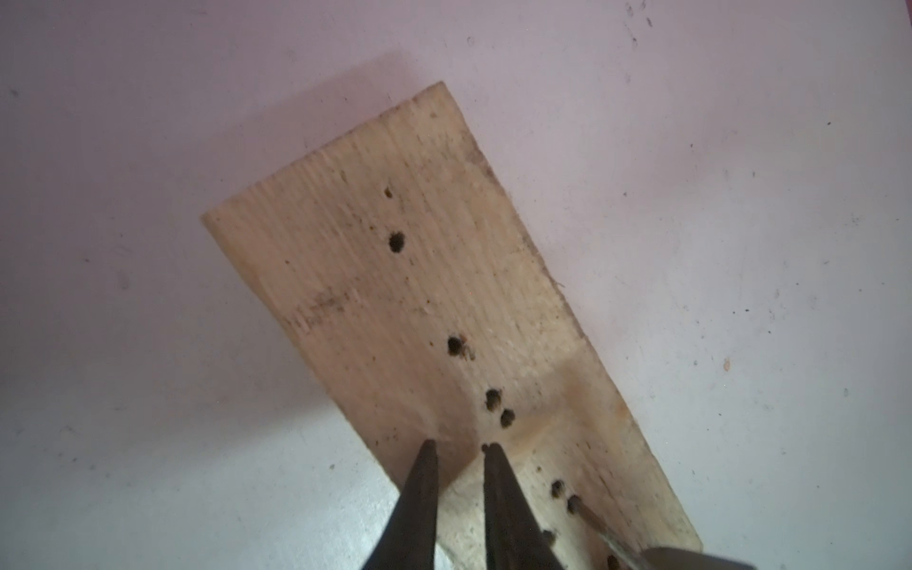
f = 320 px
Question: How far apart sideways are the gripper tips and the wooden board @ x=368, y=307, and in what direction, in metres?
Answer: left 0.03

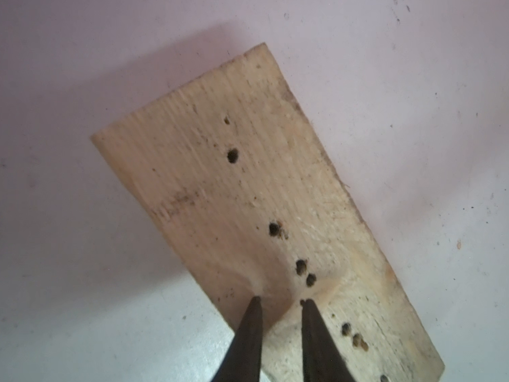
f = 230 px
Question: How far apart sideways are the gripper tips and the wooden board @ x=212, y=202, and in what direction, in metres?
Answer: left 0.03

